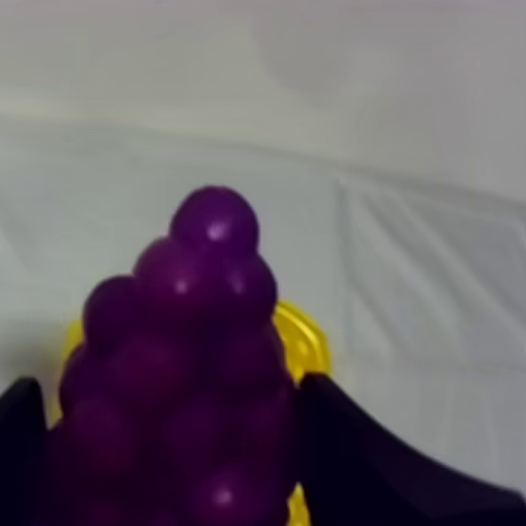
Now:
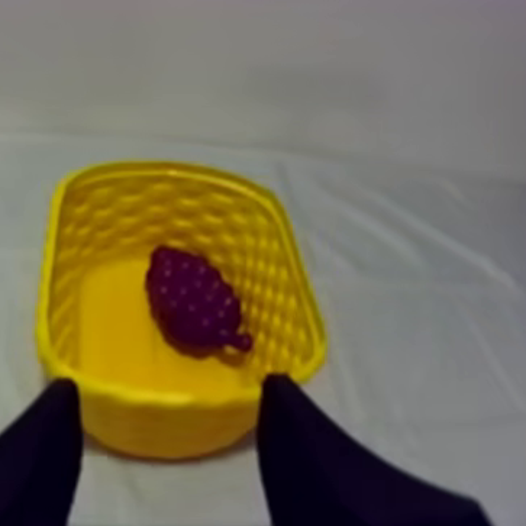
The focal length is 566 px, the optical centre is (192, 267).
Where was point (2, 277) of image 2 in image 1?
[9, 351]
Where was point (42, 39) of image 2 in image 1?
[62, 25]
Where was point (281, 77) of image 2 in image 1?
[365, 97]
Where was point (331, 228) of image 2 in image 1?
[378, 290]
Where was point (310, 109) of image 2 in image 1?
[390, 130]
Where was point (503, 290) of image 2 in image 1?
out of view
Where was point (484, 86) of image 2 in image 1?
out of view
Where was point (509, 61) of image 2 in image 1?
out of view
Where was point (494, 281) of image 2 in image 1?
out of view
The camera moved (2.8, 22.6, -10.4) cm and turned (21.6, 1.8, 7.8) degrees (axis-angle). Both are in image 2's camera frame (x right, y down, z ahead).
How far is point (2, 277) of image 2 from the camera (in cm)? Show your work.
In image 1: (9, 351)
Lens distortion: too large to triangulate
Depth ≈ 46.5 cm
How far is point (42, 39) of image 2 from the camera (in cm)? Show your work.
In image 1: (62, 25)
Lens distortion: too large to triangulate
Depth ≈ 54.2 cm
